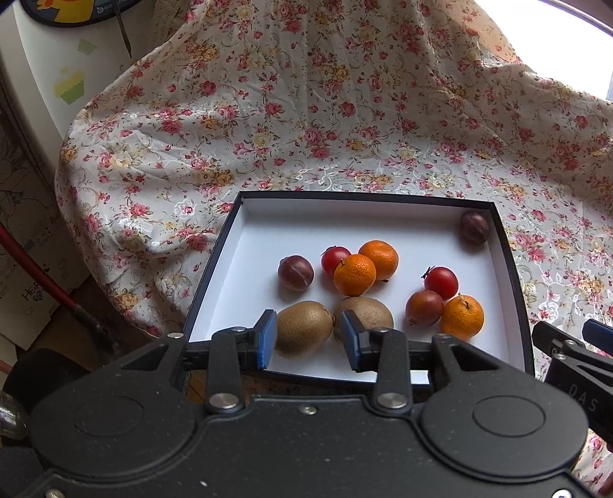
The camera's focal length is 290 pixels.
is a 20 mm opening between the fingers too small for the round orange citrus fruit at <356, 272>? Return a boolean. True
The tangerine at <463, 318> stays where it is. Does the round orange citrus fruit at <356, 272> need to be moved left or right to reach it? Right.
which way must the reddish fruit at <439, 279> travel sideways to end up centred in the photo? Left.
